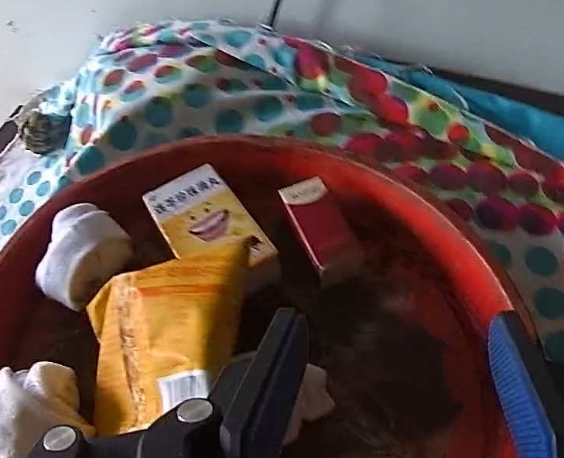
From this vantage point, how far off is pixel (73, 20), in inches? The depth of pixel (73, 20) is 20.6 inches.
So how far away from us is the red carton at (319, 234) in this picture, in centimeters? The camera sees the red carton at (319, 234) at a depth of 27.9 centimeters.
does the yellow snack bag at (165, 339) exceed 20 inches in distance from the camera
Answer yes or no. No.
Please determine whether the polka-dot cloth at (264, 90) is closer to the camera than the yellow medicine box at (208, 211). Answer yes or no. No.
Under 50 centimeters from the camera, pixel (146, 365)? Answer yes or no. Yes.
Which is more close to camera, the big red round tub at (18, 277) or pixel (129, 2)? In the depth comparison of the big red round tub at (18, 277) and pixel (129, 2), the closer one is the big red round tub at (18, 277).
